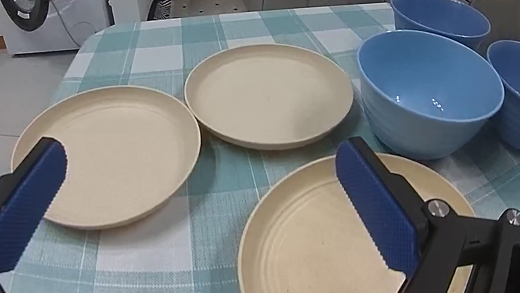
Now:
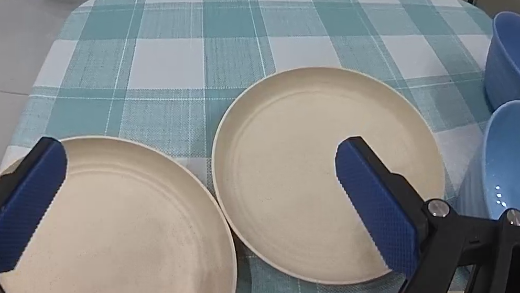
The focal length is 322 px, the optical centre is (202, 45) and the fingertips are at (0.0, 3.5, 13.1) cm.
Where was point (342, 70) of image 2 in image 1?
[276, 45]
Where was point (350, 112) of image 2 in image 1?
[282, 69]
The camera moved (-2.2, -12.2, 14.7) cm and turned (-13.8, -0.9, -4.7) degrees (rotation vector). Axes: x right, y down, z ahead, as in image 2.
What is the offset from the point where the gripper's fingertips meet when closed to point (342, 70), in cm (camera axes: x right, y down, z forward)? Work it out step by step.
In image 1: (276, 45)
Lens distortion: small
Without the rotation = (276, 45) rotated by (13.8, 0.9, 4.7) degrees = (286, -28)
Disparity in y = -28 - 70 = -98 px
Pixels from centre = -28 - 45 = -73 px
Depth = (focal length × move down - pixels from centre × move ahead) / disparity = (322 × (-12.2) - (-73) × 14.7) / (-98) = (-3928.4 - (-1073.1)) / (-98) = -2855.3 / (-98) = 29.1 cm
Right of the camera ≈ 13.6 cm
Down from the camera ≈ 2.4 cm
Offset = (right, down, depth) - fingertips = (13.6, 2.4, 29.1) - (0.0, 3.5, 13.1) = (13.6, -1.1, 16.0) cm
Would the fingertips close on that exact spot? no
